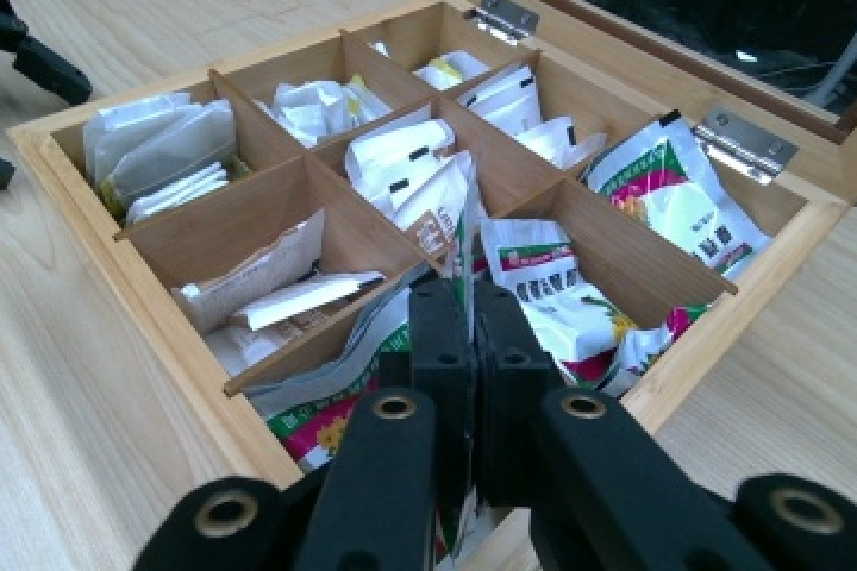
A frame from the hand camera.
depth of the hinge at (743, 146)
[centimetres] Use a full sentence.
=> The range from the camera to the hinge at (743, 146) is 21.7 centimeters.
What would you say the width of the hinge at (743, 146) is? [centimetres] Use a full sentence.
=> A gripper closing on the hinge at (743, 146) needs an opening of about 1.8 centimeters.
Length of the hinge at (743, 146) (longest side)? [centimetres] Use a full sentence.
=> The longest side of the hinge at (743, 146) is approximately 3.7 centimeters.
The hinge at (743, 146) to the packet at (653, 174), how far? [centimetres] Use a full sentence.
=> The Euclidean distance from the hinge at (743, 146) to the packet at (653, 174) measures 4.0 centimeters.
